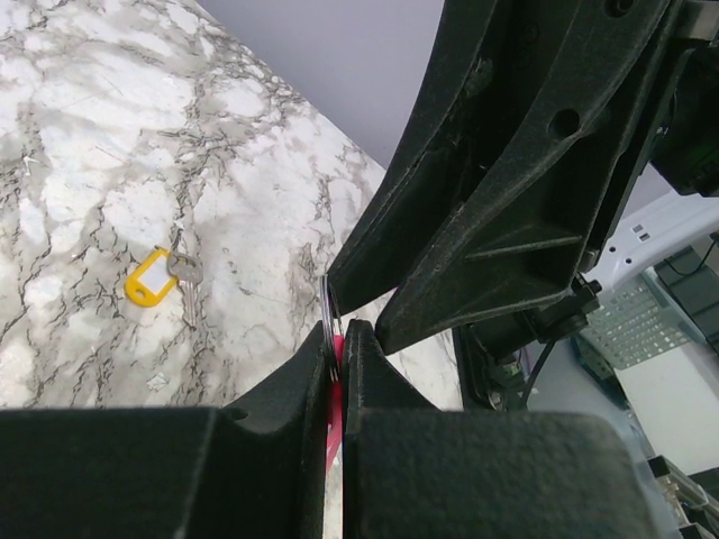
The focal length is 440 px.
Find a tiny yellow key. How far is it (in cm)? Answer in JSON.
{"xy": [151, 281], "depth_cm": 26.3}
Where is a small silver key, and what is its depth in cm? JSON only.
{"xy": [183, 266], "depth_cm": 28.6}
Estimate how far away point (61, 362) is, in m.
0.205
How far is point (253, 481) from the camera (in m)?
0.043
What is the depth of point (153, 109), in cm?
36.4
